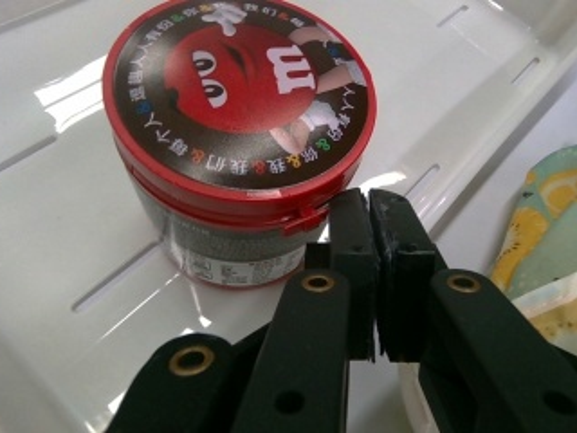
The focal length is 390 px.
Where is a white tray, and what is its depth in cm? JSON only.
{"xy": [24, 271], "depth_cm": 13.7}
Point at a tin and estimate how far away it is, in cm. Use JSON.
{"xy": [237, 136], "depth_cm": 8.2}
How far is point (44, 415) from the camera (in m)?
0.121
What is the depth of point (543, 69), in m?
0.234
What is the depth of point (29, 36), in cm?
18.0
